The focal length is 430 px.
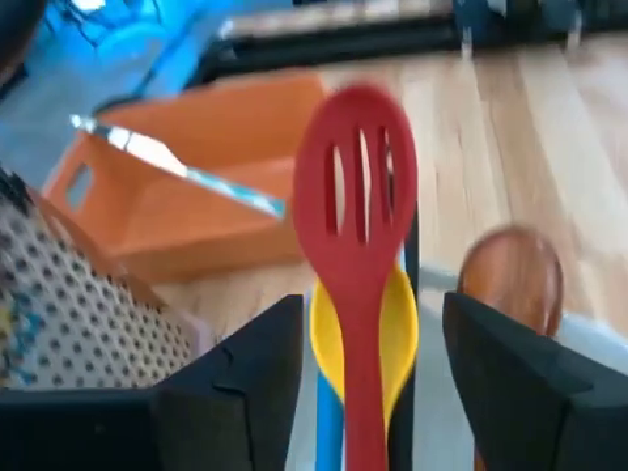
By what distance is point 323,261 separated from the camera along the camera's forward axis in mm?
168

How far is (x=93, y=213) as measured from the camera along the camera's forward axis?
1.110 feet

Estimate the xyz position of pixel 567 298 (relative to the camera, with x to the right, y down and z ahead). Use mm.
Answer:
(155, 39, 248)

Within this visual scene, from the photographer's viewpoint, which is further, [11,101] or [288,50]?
[11,101]

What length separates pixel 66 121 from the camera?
2565 millimetres

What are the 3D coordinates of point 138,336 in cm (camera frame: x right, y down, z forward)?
(-8.5, 4.9, 20.9)

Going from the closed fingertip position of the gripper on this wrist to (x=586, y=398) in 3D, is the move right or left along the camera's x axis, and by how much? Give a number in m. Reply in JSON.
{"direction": "right", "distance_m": 0.020}

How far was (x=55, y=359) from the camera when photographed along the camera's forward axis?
0.168m

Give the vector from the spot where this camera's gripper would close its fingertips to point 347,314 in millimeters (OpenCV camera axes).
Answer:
(-4, 9, 49)

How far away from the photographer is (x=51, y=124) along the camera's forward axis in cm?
257.6

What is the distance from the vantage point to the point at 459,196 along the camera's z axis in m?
0.324

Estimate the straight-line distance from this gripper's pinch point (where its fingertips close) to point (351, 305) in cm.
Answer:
5.0

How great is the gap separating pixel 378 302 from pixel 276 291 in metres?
0.157

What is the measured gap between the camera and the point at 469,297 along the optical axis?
9.9 centimetres

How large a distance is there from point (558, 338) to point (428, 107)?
1.000 feet

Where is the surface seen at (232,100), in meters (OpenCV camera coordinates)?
(-0.068, -0.113, 0.359)

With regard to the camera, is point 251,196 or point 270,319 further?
point 251,196

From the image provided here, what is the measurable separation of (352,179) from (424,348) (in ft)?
0.399

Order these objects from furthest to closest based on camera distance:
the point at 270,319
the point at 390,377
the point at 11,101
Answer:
the point at 11,101, the point at 390,377, the point at 270,319

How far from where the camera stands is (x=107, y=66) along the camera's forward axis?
299.7cm

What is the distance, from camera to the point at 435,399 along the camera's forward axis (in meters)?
0.224

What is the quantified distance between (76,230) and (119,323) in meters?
0.046

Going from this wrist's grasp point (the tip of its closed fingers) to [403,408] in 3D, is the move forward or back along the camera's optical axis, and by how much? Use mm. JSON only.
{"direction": "forward", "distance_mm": 59}

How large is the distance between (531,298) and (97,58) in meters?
3.629

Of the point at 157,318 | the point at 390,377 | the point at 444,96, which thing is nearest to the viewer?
the point at 390,377

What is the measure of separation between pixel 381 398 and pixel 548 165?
265 millimetres

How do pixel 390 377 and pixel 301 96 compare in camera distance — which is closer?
pixel 390 377
